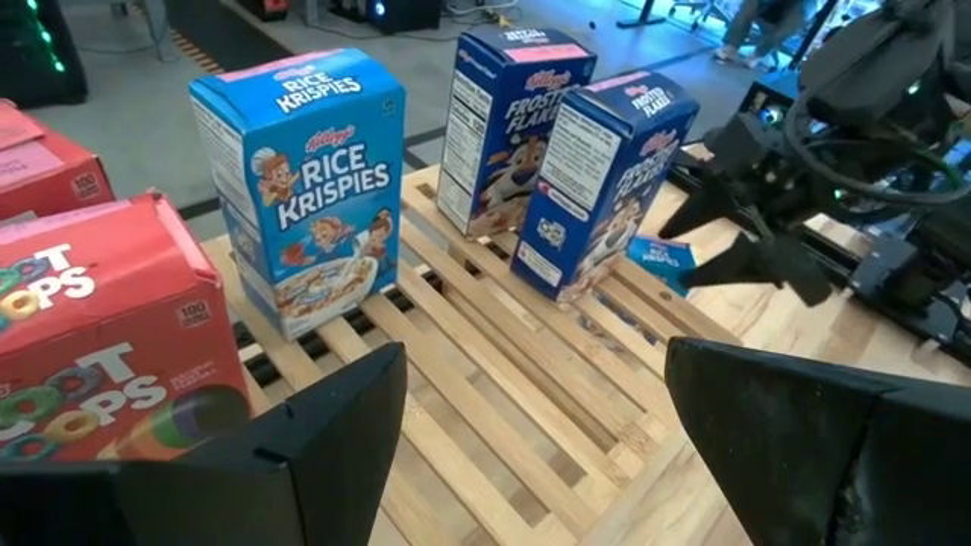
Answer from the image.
What's the vertical misalignment between the gripper heading and the blue cardboard cereal box at (625, 119), seen in the wrist cam?
In the gripper frame, the vertical correction needed to align with the blue cardboard cereal box at (625, 119) is 4.7cm up.

Need the left-right offset of the blue cardboard cereal box at (625, 119) wrt the fingertips.
The left/right gap between the gripper fingers and the blue cardboard cereal box at (625, 119) measures 5.0cm right.

The red box at (123, 387), left of the hand or right of it?
The red box at (123, 387) is positioned to the gripper's left.

What's the remaining forward stroke to the blue cardboard cereal box at (625, 119)?
The gripper's remaining advance to be level with the blue cardboard cereal box at (625, 119) is 13.5cm.

